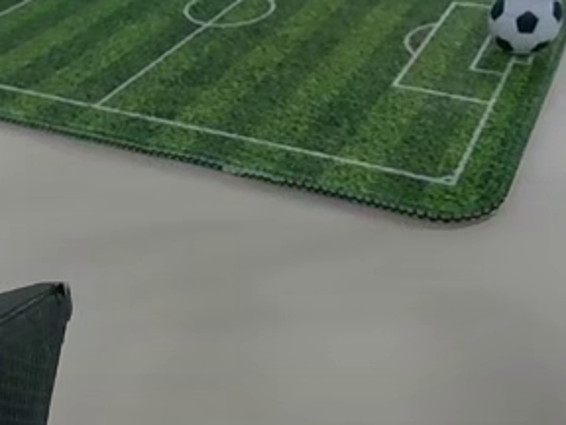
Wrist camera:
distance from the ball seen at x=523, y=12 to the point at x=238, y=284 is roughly 14.2 cm
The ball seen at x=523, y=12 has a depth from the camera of 24.6 cm.
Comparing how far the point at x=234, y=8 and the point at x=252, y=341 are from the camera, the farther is the point at x=234, y=8.
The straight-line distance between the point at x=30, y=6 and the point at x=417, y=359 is 22.1 cm.
